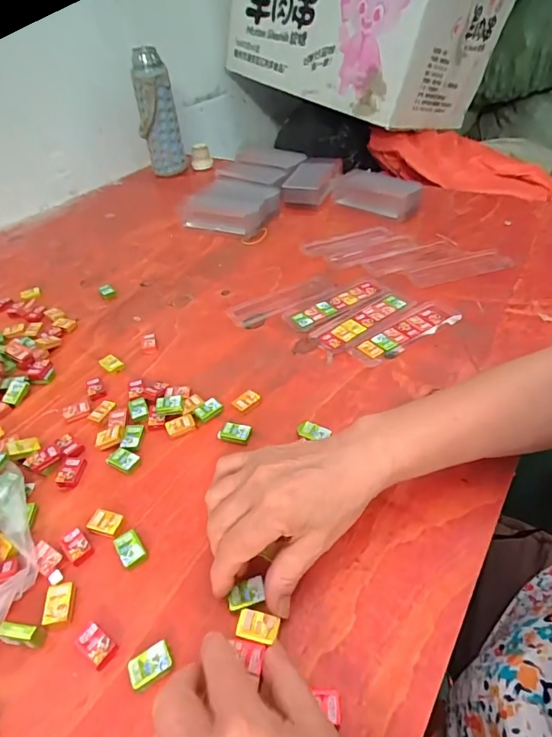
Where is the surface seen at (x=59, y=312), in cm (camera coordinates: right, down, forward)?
(-27.6, -7.1, 55.3)

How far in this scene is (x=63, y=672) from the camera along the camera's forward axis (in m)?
0.271

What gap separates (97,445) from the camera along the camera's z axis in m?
0.392

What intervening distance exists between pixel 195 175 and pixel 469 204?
0.547m

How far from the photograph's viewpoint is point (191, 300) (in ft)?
1.865

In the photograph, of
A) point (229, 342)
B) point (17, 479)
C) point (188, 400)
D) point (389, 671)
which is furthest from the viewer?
point (229, 342)

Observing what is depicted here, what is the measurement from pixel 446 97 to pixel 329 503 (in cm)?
98.0

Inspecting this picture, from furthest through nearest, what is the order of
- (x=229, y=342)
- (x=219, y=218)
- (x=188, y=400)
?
(x=219, y=218)
(x=229, y=342)
(x=188, y=400)

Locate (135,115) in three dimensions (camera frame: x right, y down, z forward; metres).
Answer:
(-0.273, -0.491, 0.843)

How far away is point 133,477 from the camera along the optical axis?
374mm

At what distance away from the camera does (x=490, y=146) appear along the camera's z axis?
98.3 cm

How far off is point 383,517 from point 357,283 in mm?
314

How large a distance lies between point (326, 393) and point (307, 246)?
0.969 ft

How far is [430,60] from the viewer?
0.804m

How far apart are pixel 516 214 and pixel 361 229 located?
23.4 centimetres

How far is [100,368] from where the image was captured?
47.8 centimetres

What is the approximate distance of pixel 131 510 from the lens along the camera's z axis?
348 mm

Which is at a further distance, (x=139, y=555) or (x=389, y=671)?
(x=139, y=555)

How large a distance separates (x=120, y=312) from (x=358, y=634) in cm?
45.1

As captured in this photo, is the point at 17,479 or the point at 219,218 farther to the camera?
the point at 219,218

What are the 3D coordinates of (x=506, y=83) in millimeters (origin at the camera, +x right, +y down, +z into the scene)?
(569, -702, 1072)

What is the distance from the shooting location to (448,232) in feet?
2.084

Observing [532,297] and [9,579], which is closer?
[9,579]
